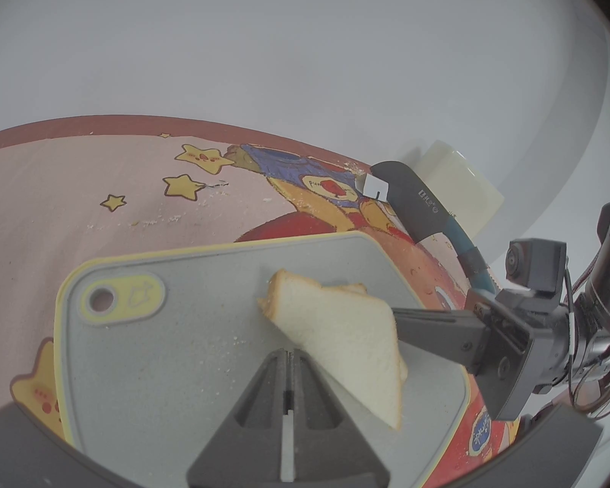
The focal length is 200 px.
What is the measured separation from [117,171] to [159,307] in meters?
0.15

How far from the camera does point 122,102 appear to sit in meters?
0.19

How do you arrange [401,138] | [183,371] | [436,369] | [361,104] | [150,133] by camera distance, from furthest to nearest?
[401,138] > [361,104] > [150,133] > [436,369] > [183,371]

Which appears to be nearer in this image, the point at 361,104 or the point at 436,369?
the point at 436,369

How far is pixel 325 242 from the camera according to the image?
6.82 inches

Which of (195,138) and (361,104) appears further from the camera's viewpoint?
(361,104)

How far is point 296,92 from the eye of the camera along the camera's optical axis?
0.994 ft

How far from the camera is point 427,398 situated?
10.7 cm

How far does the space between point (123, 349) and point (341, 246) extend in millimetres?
171

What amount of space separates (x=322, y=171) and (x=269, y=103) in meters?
0.16

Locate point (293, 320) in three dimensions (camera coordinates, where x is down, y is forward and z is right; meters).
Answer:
(0.035, 0.086, -0.005)

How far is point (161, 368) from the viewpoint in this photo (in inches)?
2.44

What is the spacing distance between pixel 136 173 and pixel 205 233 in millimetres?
100

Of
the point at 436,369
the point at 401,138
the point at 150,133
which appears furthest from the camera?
the point at 401,138

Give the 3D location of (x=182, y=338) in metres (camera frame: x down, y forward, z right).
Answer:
(0.044, 0.075, -0.056)

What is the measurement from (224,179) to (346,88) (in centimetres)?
32.5

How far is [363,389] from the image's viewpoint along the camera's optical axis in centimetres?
7.5

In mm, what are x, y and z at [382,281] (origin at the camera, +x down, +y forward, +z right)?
(33, 173, 71)

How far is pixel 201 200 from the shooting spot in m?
0.15

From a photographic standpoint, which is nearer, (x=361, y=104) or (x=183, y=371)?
(x=183, y=371)

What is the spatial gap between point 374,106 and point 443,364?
468 millimetres

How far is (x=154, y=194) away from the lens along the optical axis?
12.9 centimetres

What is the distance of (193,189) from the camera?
152 millimetres
